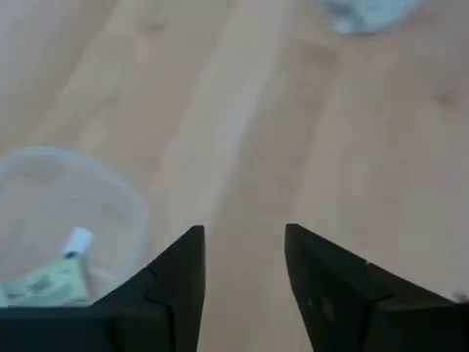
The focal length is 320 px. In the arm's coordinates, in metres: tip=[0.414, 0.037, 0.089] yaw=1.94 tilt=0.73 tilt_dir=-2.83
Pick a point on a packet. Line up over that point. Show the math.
Packet: pixel (40, 286)
Where the gripper would land: (223, 266)
Gap right in the picture ≈ -0.112 m
Gap up in the picture ≈ -0.011 m
Picture right, in the arm's axes = (cos(yaw), sin(yaw)) = (cos(1.94), sin(1.94)) = (-0.361, 0.933)
Picture up, in the arm's axes = (-sin(yaw), cos(yaw)) = (-0.933, -0.361)
Move = gap right · picture right + gap up · picture up = -0.112 · (-0.361, 0.933) + (-0.011) · (-0.933, -0.361) = (0.051, -0.101) m
Goal = tip + move = (0.414, 0.037) + (0.051, -0.101) = (0.465, -0.064) m
Length of the move = √(0.051² + (-0.101)²) = 0.113 m
Lined up before the move (within 0.02 m)? 0.113 ≥ 0.02, so no
